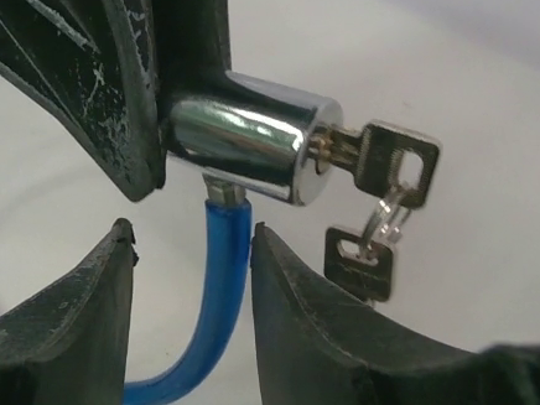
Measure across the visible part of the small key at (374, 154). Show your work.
Physical size ≈ 1.4 cm
Edge pixels: (362, 189), (385, 124)
Apparent size = sqrt((385 - 362)^2 + (189 - 124)^2) = 69 px
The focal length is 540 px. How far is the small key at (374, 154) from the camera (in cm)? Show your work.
Distance = focal length * physical size / apparent size = 540 * 1.4 / 69 = 11.0 cm
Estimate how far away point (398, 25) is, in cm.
62.5
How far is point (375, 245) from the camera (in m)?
0.120
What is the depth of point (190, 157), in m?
0.123
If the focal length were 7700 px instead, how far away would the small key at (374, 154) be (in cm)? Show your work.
Distance = focal length * physical size / apparent size = 7700 * 1.4 / 69 = 156.2 cm
